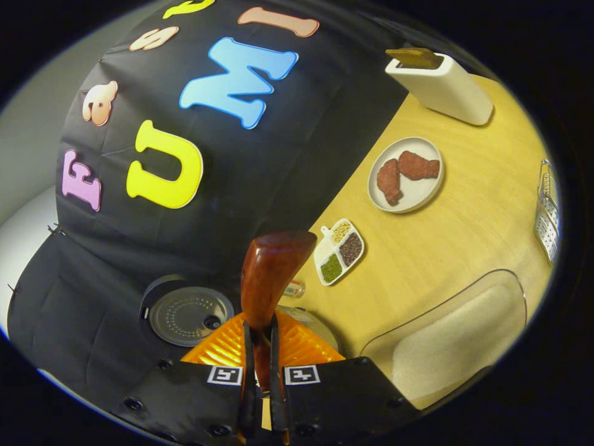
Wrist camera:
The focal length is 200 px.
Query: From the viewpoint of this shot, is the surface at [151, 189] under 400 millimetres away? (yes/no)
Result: No
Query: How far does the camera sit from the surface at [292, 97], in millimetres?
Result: Depth: 514 millimetres.
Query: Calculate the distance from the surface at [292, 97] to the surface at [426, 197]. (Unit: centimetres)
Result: About 50.7 centimetres, straight-line.
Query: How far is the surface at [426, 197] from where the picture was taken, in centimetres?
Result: Roughly 32.3 centimetres from the viewpoint.
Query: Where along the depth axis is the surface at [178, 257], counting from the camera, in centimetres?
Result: Close to 75.2 centimetres.
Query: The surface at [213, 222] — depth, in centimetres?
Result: Somewhere near 70.2 centimetres.
